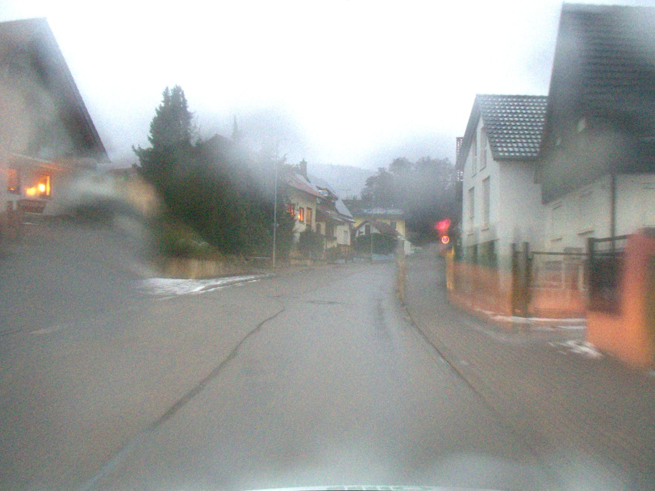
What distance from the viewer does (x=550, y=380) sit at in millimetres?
7451

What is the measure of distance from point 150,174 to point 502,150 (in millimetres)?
18530

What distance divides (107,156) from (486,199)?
23.2 m

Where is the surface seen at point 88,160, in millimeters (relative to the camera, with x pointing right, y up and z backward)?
(-14552, 4946, -40621)

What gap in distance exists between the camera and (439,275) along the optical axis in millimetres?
56411

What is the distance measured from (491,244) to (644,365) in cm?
2448

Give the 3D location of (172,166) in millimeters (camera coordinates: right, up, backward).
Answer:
(-7815, 3813, -33665)

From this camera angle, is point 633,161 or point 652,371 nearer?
point 652,371

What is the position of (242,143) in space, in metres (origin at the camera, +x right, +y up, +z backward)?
(-5.63, 6.47, -44.00)

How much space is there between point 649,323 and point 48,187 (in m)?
36.8

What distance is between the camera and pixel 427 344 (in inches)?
413

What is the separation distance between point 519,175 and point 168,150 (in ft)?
61.7

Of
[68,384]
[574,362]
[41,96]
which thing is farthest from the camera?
[41,96]

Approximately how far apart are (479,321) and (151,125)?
29.0m

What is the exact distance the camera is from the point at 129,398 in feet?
21.7

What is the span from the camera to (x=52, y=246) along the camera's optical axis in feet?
102

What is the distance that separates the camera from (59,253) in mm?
27385

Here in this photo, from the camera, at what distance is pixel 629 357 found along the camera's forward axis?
332 inches

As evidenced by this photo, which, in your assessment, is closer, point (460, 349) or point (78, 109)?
point (460, 349)

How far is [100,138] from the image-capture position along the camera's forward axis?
132 ft

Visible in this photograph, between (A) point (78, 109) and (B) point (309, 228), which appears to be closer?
(A) point (78, 109)

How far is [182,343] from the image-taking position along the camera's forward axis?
1022cm

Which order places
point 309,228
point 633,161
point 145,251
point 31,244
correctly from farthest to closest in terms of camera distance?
point 309,228, point 31,244, point 145,251, point 633,161
